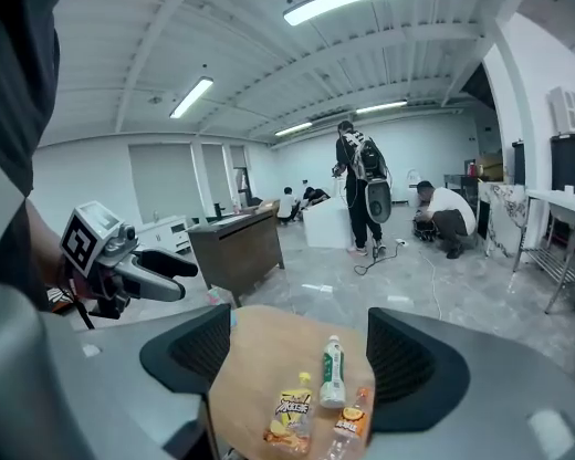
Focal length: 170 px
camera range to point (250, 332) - 24.0 in
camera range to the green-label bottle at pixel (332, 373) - 13.6 in
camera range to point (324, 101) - 133.8 in
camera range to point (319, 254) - 88.9 in
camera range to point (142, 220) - 115.2 in
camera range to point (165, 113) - 97.2 in
